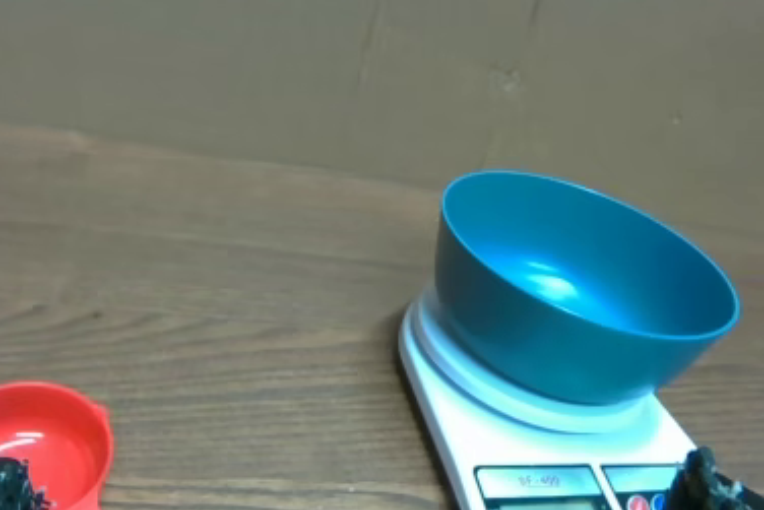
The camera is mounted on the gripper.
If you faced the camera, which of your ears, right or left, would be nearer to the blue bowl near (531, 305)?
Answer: left
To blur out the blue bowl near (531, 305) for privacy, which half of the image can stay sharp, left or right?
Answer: left
